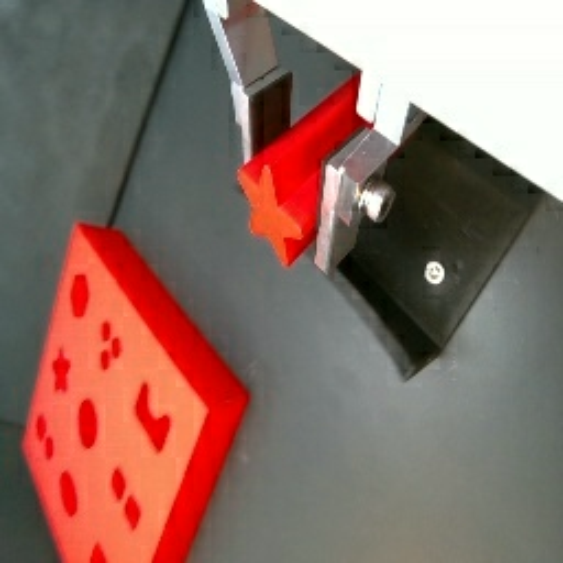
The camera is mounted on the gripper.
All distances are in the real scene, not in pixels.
Compute the norm of the vector from point 71,91 to point 434,313.
Roughly 37.2 cm
Compute the norm of the vector from point 297,381 to point 414,51.
Roughly 21.1 cm
Compute the norm of the vector from point 128,423 to point 328,377.
Roughly 17.6 cm
Identify the one closer to the camera: point 414,51 or point 434,313.
Point 414,51
Looking at this photo, would you say point 537,544 is nearer to the camera than point 71,91? True or false?
True
